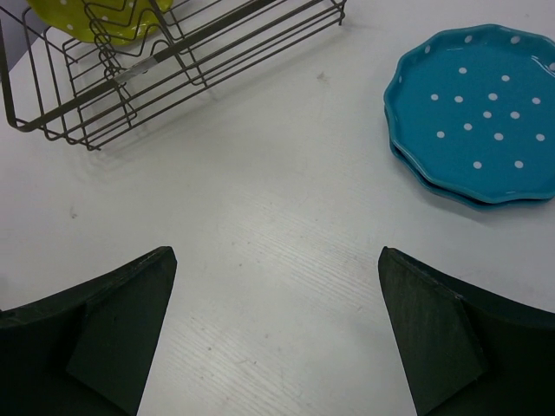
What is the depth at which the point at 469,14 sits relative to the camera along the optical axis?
39.9 centimetres

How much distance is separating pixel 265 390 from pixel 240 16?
35.4 cm

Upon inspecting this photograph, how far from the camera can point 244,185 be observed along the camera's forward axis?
0.391 metres

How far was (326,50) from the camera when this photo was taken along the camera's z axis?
426 mm

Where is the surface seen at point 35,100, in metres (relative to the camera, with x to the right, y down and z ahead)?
(-0.361, -0.161, 0.511)

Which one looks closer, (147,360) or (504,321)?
(504,321)

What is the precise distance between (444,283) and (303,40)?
1.365ft

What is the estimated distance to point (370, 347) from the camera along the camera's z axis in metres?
0.311

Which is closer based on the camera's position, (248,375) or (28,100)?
(248,375)

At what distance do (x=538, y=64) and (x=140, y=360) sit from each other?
0.430 m

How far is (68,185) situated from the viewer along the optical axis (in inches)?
17.55

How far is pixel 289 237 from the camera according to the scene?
14.20 inches

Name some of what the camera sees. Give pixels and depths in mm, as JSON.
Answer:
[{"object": "teal plates", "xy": [477, 113], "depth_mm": 333}, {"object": "yellow-green plate", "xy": [88, 17], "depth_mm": 441}, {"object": "rack", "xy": [173, 52], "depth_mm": 327}]

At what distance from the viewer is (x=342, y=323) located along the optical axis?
32.2cm

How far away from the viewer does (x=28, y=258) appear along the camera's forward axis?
423 millimetres

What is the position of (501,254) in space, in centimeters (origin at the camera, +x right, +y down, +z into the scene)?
(21.0, 4.4, 31.2)

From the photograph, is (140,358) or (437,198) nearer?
(140,358)

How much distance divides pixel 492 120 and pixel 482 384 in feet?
1.083
